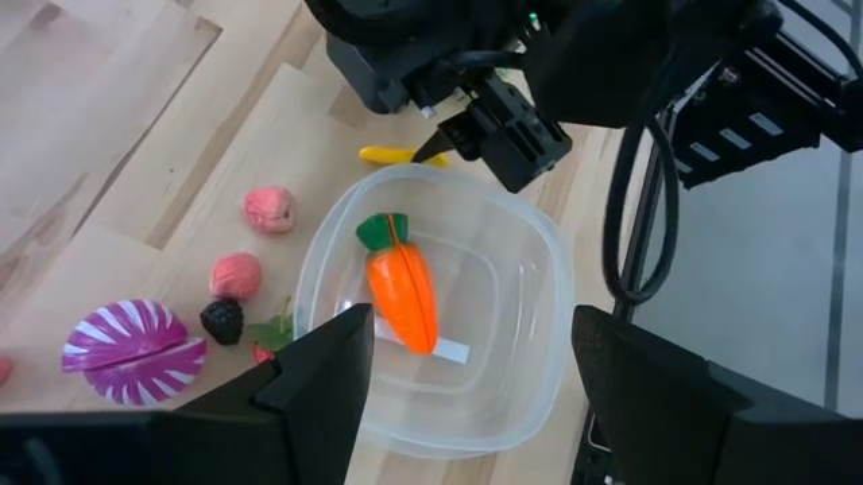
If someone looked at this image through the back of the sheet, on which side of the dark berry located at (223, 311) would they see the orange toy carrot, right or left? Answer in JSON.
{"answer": "left"}
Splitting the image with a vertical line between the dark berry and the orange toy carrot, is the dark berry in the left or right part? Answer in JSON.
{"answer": "left"}
